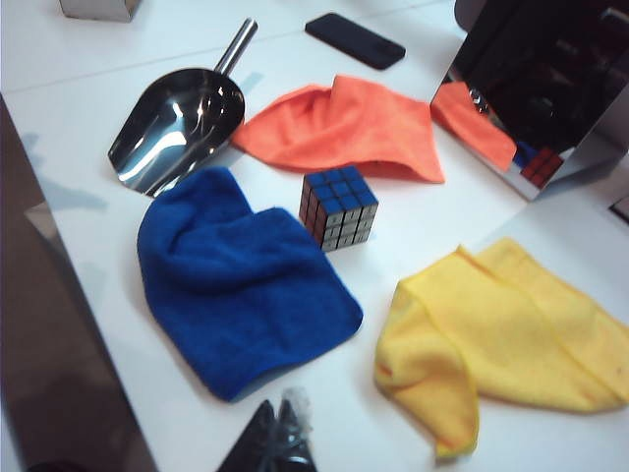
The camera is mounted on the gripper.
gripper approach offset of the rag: 248 millimetres
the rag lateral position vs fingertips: 65 millimetres to the left
